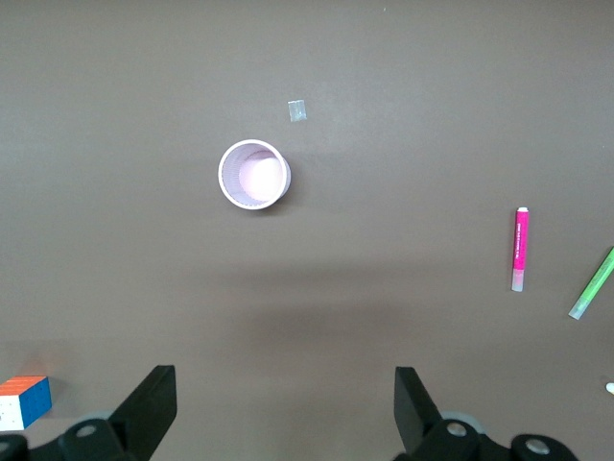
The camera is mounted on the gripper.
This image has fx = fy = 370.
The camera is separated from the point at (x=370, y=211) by 57.9 cm.
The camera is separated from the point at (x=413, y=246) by 58.5 cm.
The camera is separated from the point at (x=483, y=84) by 54.6 cm.
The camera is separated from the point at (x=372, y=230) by 58.4 cm.
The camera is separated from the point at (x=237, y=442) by 64.6 cm.
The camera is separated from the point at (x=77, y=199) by 59.1 cm.
